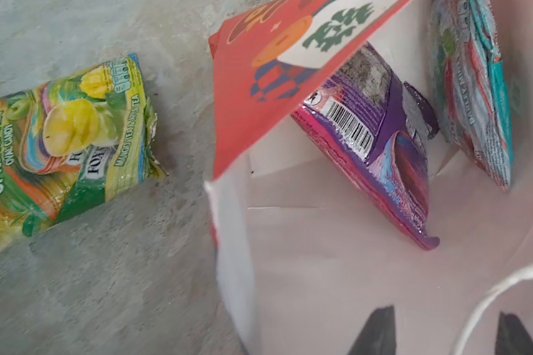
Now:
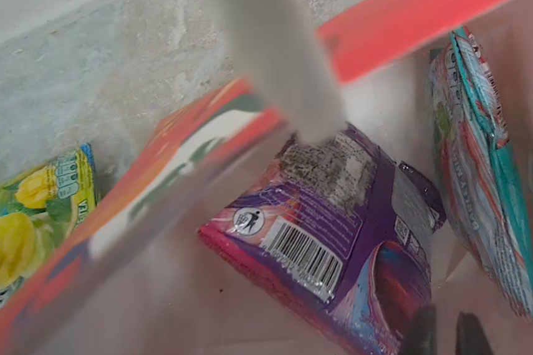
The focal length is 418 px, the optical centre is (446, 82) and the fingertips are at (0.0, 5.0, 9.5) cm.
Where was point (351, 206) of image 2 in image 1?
[377, 100]
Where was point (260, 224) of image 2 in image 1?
[319, 99]
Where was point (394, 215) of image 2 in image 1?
[405, 115]
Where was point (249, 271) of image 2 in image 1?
[311, 130]
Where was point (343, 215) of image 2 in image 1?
[373, 105]
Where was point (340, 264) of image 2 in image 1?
[372, 137]
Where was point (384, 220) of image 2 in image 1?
[398, 117]
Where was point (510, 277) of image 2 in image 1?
[495, 157]
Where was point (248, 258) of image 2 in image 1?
[313, 120]
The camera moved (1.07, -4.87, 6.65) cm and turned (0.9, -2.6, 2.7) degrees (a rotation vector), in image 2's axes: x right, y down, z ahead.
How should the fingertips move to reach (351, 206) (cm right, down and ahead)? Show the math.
Same point in image 1: (377, 100)
Lens distortion: small
Without the rotation = (377, 100) rotated by (-0.9, 2.6, -2.7) degrees = (397, 109)
Parallax in y = 109 - 206 = -97 px
Pixels from centre = 109 - 82 = 27 px
Depth = (focal length * move down - pixels from centre * move ahead) / parallax = (418 * (-4.87) - 27 * 6.65) / (-97) = (-2035.66 - 179.55) / (-97) = -2215.21 / (-97) = 22.8 cm
Right of the camera ~ -5.2 cm
Down from the camera ~ 6.3 cm
From the fingertips = (right, down, depth) - fingertips = (-5.2, 6.3, 22.8) - (0.0, 5.0, 9.5) = (-5.2, 1.3, 13.3) cm
Between the fingers? no
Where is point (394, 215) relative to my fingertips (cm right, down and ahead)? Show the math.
Same point in image 1: (405, 115)
Lens distortion: small
Without the rotation = (405, 115) rotated by (-0.9, 2.6, -2.7) degrees = (426, 123)
Parallax in y = 123 - 215 = -92 px
Pixels from centre = 123 - 82 = 41 px
Depth = (focal length * move down - pixels from centre * move ahead) / parallax = (418 * (-4.87) - 41 * 6.65) / (-92) = (-2035.66 - 272.65) / (-92) = -2308.31 / (-92) = 25.1 cm
Right of the camera ~ -3.1 cm
Down from the camera ~ 7.5 cm
From the fingertips = (right, down, depth) - fingertips = (-3.1, 7.5, 25.1) - (0.0, 5.0, 9.5) = (-3.1, 2.5, 15.6) cm
Between the fingers? no
